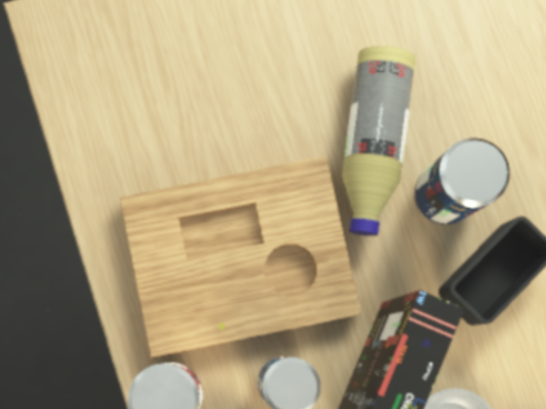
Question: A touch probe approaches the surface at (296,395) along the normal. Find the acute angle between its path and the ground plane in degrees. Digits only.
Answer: 90

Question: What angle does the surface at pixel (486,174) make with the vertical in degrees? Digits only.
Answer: 90

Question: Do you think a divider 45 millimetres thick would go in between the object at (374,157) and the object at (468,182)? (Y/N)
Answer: N

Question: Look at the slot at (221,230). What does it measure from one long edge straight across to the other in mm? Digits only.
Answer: 44

